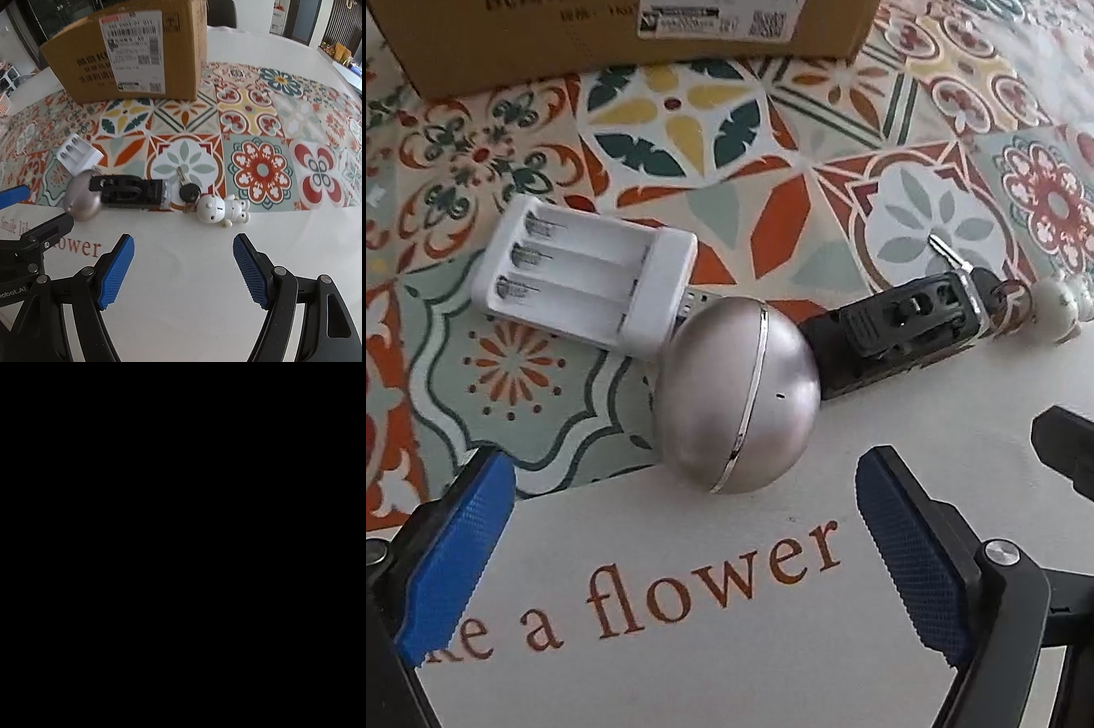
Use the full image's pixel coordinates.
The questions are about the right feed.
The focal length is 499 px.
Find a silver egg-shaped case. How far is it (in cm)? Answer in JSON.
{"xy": [737, 394], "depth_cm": 14.6}
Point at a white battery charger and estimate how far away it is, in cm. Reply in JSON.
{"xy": [588, 276], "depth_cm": 18.2}
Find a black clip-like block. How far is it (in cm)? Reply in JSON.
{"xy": [906, 326], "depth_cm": 13.5}
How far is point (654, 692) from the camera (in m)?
0.139
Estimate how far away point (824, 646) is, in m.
0.145
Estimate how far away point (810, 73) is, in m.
0.230
